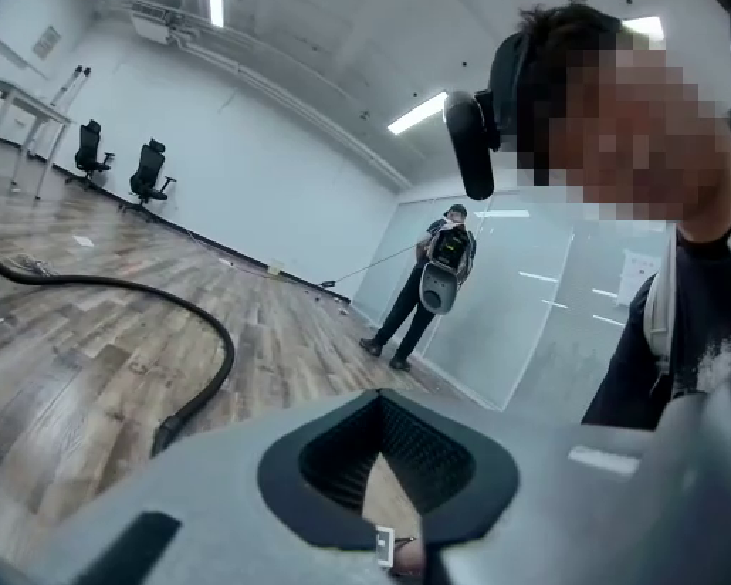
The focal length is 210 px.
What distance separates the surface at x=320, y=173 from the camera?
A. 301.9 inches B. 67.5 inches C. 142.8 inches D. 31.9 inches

C

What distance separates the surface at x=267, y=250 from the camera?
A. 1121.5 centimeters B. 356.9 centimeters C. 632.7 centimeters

B

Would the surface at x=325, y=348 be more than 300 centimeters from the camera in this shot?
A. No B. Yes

A

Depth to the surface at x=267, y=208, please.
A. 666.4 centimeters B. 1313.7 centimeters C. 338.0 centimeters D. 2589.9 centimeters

C

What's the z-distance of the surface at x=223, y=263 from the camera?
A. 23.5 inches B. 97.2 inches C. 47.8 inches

B

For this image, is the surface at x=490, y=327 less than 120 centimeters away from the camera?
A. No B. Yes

A

